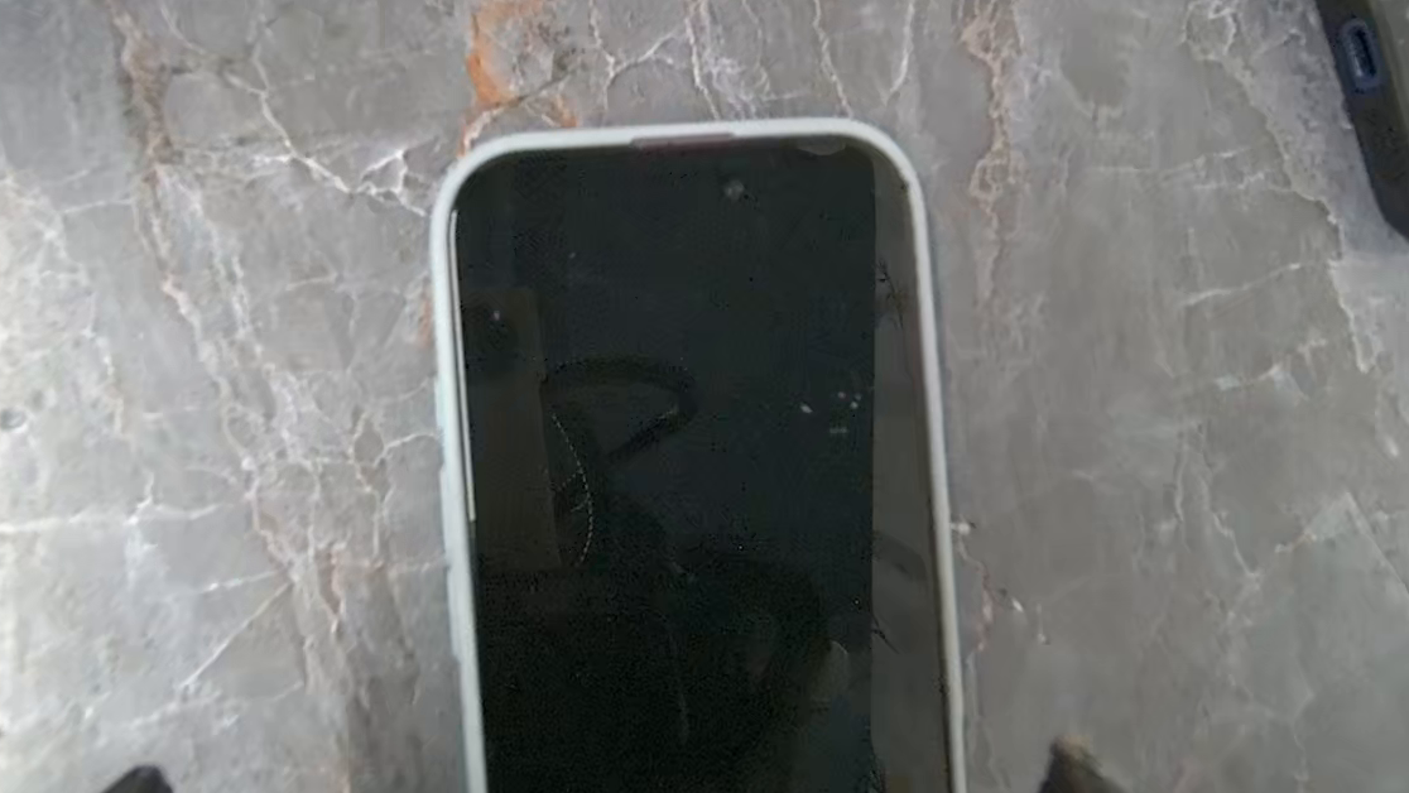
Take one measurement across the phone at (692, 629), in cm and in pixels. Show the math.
Real size ≈ 8.1 cm
Opposite edges: (455, 644), (954, 613)
Size in the image = √((954 - 455)² + (644 - 613)²) = 500 px
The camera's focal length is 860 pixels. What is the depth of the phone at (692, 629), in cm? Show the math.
Depth = focal length × real size / size in the image = 860 × 8.1 / 500 = 13.9 cm
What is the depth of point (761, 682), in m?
0.134
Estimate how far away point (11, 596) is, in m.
0.120
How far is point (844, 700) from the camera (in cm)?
13.6
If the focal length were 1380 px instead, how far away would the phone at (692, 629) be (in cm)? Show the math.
Depth = focal length × real size / size in the image = 1380 × 8.1 / 500 = 22.4 cm
